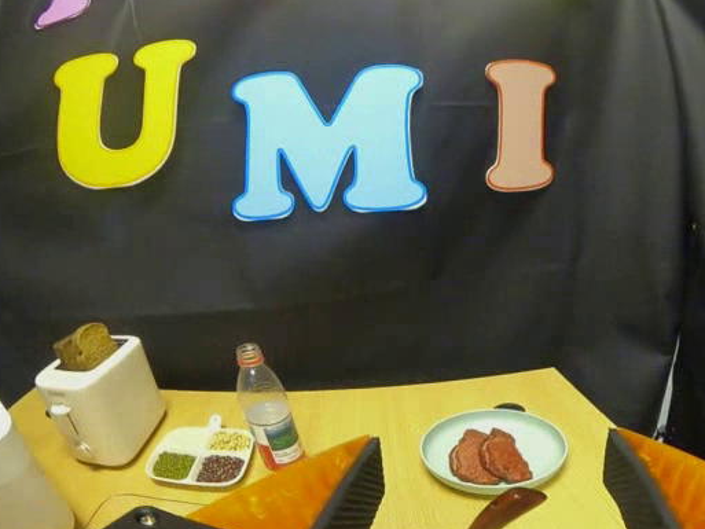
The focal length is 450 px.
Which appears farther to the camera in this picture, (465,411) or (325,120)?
(325,120)

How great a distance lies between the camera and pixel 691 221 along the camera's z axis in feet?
2.26

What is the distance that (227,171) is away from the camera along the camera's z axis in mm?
788

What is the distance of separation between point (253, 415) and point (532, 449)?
370 mm

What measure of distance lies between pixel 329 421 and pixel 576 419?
399mm

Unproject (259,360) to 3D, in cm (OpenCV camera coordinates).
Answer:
(-11.4, 12.4, 50.0)

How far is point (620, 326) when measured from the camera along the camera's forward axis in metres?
0.81

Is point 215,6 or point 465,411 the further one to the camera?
point 215,6

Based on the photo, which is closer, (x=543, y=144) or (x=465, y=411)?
(x=465, y=411)

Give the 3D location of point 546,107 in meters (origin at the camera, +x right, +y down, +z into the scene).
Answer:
(0.376, -0.367, 0.784)

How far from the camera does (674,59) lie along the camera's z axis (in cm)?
66.1

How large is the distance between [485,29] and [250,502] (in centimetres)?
93.3

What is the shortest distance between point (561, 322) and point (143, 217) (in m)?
0.90

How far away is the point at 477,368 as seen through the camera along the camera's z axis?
0.88 metres

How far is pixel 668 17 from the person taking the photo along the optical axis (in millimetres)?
649

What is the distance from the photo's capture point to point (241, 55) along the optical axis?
75.2 cm

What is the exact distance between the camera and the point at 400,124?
30.78 inches

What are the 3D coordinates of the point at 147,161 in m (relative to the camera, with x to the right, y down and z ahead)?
(-0.415, -0.213, 0.776)

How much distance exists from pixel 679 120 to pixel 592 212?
0.986 feet

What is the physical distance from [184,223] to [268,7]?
49.6 cm

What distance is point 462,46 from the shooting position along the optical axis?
0.76 metres
